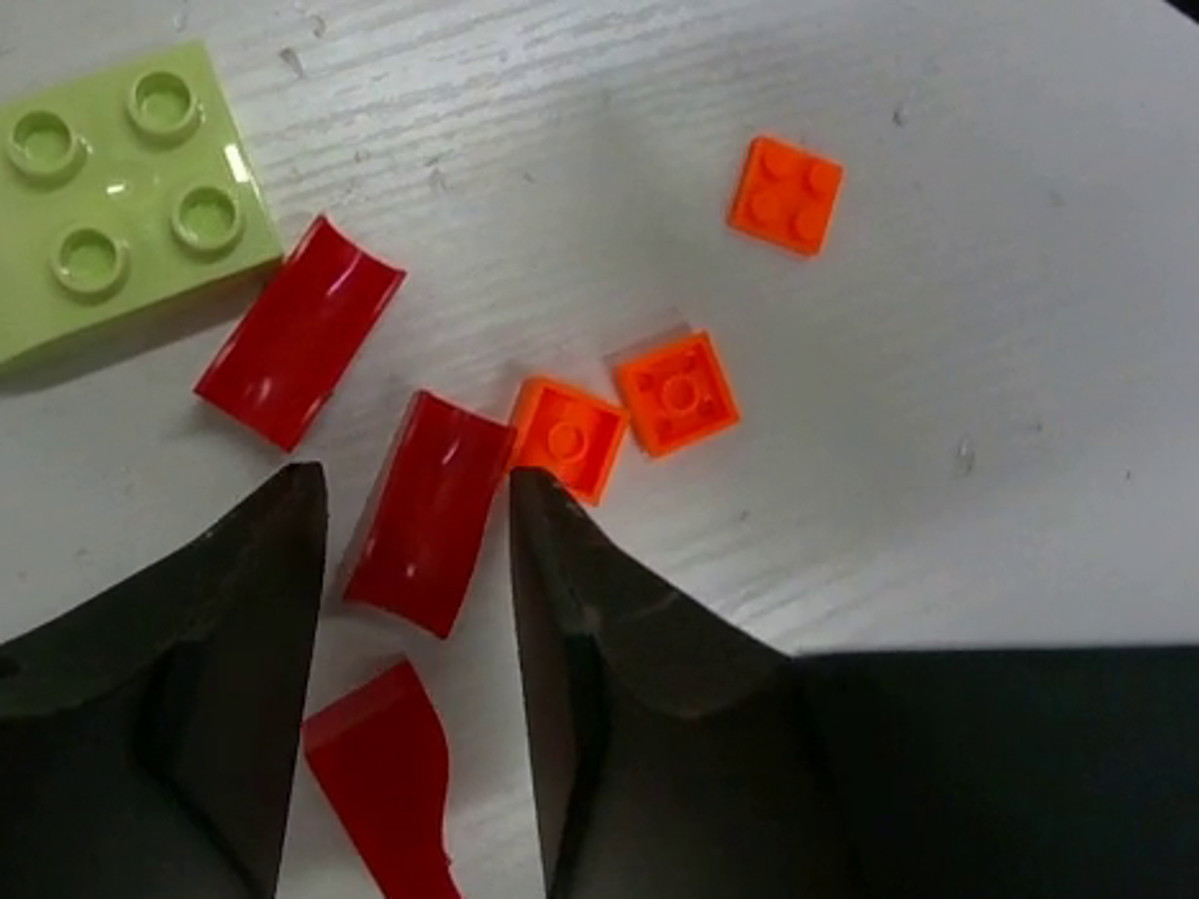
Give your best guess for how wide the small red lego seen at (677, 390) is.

It's about 17 millimetres across.

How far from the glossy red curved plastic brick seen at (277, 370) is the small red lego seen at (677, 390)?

Straight line: 65 millimetres.

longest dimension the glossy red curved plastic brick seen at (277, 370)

About 31 millimetres, I think.

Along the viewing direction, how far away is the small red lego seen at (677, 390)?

Looks like 163 millimetres.

